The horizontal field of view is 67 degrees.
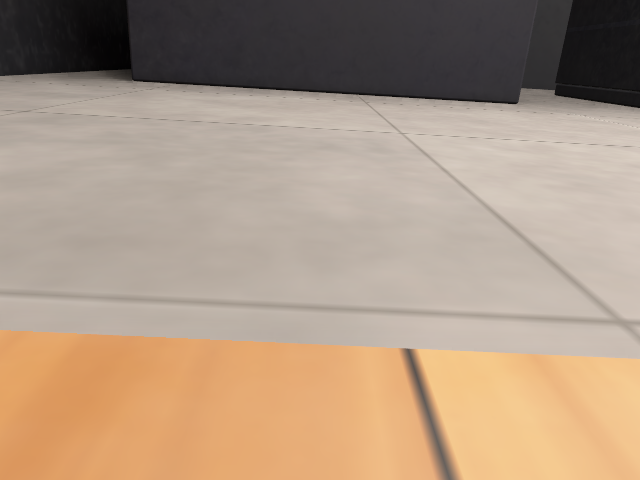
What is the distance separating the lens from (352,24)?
1548 millimetres

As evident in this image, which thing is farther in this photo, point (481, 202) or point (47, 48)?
point (47, 48)

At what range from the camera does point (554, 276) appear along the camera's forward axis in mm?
264

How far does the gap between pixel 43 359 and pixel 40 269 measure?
10.6 cm

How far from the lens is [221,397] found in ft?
0.44

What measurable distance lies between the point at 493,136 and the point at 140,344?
76.9cm

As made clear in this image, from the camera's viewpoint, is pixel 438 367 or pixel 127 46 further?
pixel 127 46

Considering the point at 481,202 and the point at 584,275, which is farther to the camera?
the point at 481,202

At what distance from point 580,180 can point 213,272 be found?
431 millimetres

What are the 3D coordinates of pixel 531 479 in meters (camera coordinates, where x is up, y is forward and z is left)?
(-0.056, 0.114, -0.050)

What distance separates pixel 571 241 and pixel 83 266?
0.30 meters

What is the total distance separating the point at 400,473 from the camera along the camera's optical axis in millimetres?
113

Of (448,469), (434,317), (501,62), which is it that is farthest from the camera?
(501,62)

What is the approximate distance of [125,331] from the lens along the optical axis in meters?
0.19

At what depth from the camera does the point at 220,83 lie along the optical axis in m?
1.61

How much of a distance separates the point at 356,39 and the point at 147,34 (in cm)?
67.1

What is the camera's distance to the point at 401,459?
0.384 feet

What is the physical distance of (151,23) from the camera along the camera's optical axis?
1.54m

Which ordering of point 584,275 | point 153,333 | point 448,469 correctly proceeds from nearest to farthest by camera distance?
1. point 448,469
2. point 153,333
3. point 584,275

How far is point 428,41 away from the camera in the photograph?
156.7 cm

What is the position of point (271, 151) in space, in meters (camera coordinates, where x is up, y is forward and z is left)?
(0.103, 0.564, 0.056)

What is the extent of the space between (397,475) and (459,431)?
24mm

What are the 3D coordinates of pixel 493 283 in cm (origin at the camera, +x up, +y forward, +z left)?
(-2.3, 25.1, -9.0)
